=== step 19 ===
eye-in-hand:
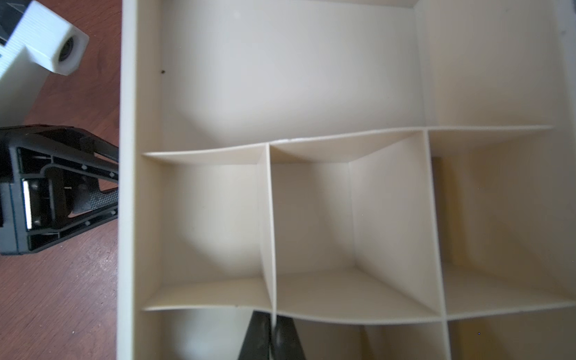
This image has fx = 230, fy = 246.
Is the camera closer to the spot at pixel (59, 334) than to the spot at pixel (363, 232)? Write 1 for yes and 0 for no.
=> 0
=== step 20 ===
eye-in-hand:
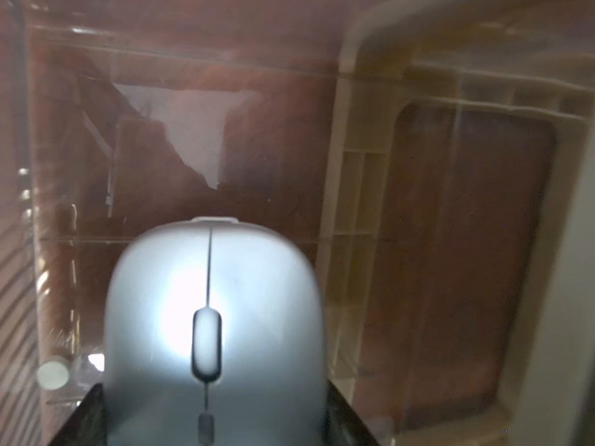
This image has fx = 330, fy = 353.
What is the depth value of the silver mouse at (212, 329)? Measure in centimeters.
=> 7.6
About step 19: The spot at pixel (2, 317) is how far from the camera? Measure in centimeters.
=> 26.9
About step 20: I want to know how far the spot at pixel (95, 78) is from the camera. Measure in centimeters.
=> 9.0
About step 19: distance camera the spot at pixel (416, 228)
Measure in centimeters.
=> 8.9
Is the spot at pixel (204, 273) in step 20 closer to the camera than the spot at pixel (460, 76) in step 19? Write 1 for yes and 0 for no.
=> 1
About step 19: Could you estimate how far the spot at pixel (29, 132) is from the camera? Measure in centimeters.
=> 12.5
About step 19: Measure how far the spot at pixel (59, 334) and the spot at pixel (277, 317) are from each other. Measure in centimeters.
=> 37.5
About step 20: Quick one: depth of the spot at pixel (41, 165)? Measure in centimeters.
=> 8.7
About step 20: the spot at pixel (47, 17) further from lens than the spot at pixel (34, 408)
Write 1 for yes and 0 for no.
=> 0
